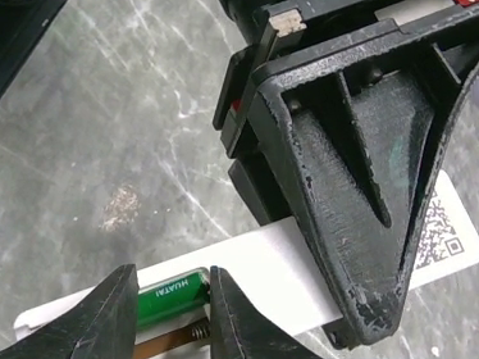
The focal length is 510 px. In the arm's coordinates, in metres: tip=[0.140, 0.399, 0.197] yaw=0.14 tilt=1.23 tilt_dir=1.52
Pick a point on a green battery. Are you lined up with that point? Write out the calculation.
Green battery: pixel (177, 291)
Where the gripper would land if lowered straight down: (169, 282)
Error right in the picture ≈ 0.003 m
Error up in the picture ≈ -0.003 m
Picture right, in the arm's axes = (cos(yaw), sin(yaw)) = (cos(0.14), sin(0.14)) = (0.990, 0.140)
Picture up, in the arm's axes = (-sin(yaw), cos(yaw)) = (-0.140, 0.990)
Move = error right × picture right + error up × picture up = 0.003 × (0.990, 0.140) + (-0.003) × (-0.140, 0.990) = (0.003, -0.003) m
Target = tip + move = (0.140, 0.399) + (0.003, -0.003) = (0.143, 0.396) m
Length of the move = √(0.003² + (-0.003)²) = 0.004 m
Lined up (within 0.02 m)? 0.004 < 0.02, so yes
